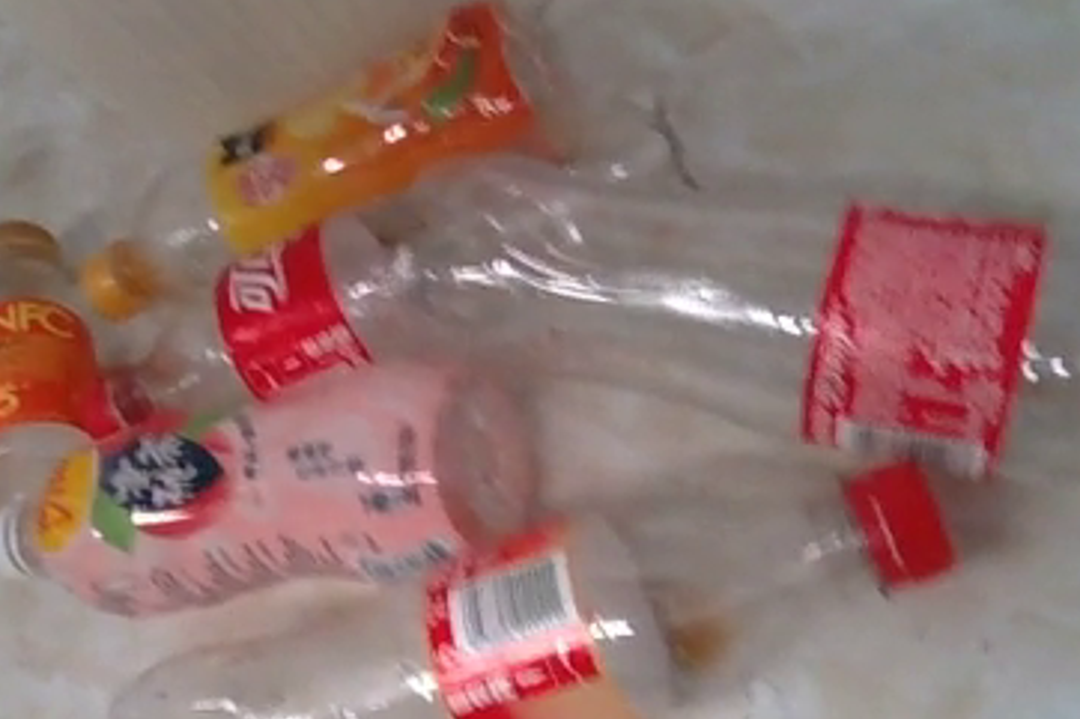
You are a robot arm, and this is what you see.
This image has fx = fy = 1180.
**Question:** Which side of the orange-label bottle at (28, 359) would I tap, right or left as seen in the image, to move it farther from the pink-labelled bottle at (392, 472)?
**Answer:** right

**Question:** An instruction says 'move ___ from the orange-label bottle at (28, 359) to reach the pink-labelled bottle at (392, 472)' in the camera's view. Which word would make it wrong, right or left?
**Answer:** left

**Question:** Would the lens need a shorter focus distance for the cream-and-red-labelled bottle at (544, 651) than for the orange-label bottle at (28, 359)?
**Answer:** yes

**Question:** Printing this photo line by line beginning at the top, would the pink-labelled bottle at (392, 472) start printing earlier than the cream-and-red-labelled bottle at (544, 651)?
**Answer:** yes

